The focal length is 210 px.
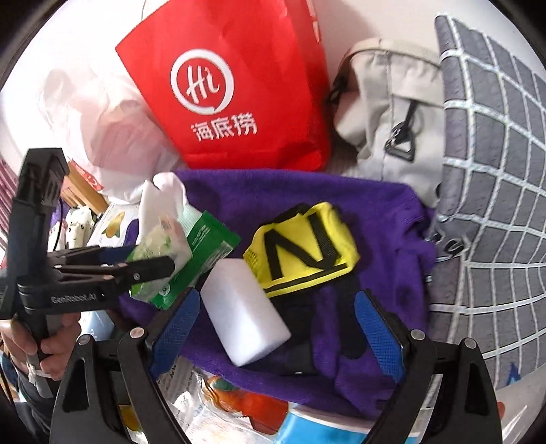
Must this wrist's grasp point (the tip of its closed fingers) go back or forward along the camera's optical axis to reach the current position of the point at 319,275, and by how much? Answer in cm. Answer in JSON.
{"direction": "forward", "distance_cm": 4.4}

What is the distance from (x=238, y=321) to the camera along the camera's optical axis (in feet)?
0.45

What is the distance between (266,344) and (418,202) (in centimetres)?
17.9

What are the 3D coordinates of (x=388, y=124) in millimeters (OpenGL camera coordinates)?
(111, 108, -170)

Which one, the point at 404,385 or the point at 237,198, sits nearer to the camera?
the point at 404,385

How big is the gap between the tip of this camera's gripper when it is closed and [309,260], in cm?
6.0

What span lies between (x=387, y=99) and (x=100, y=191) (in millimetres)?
462

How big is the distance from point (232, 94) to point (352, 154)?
0.18m

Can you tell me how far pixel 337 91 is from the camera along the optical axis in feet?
0.72

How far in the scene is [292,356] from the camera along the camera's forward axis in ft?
0.51

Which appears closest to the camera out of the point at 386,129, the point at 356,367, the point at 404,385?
the point at 404,385

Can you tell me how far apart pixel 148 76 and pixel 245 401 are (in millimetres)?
373

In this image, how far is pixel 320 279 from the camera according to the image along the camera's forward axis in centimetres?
17.2

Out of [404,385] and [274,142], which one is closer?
[404,385]

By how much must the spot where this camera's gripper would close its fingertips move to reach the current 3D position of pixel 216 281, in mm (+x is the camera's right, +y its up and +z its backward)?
(-50, -3, -31)

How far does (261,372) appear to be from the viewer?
136mm

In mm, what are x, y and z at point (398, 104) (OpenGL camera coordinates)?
(115, 121, -149)

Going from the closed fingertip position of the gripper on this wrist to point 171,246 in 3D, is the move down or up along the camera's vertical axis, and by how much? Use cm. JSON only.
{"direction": "up", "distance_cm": 2.4}

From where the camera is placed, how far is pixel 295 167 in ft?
0.82

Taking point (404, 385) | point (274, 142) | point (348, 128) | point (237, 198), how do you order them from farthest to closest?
point (237, 198) > point (274, 142) > point (348, 128) > point (404, 385)

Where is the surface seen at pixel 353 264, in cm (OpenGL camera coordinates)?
(6.4, -2.7, -16.7)

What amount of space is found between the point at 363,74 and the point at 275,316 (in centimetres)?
22.6

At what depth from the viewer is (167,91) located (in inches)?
7.55

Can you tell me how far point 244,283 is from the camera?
15.5 cm

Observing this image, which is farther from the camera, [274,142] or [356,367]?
[274,142]

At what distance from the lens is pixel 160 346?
0.06 meters

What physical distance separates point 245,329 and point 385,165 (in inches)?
7.88
